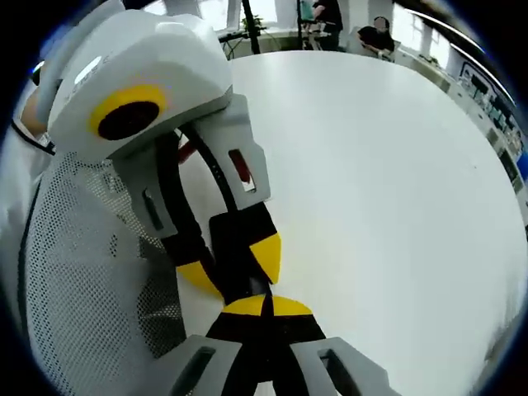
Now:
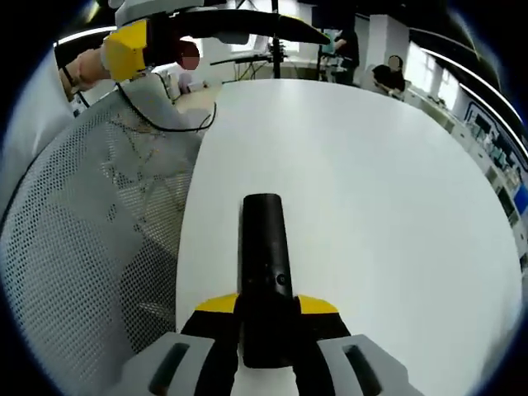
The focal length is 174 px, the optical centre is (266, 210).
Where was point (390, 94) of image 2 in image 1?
[380, 55]
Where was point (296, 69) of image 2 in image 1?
[276, 40]
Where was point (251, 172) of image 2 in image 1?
hidden
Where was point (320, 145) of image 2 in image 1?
[312, 128]
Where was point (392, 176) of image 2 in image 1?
[395, 157]
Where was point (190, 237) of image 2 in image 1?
hidden
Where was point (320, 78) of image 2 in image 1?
[304, 45]
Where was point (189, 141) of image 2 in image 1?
hidden
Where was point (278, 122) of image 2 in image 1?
[262, 106]
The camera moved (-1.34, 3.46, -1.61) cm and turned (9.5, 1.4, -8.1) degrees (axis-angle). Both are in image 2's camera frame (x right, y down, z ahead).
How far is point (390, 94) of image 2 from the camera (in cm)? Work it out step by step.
Same point in image 1: (380, 55)
Lens distortion: too large to triangulate
Estimated depth ≈ 125.1 cm
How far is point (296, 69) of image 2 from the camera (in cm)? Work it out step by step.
Same point in image 1: (276, 40)
Lens distortion: too large to triangulate
Estimated depth ≈ 160.3 cm
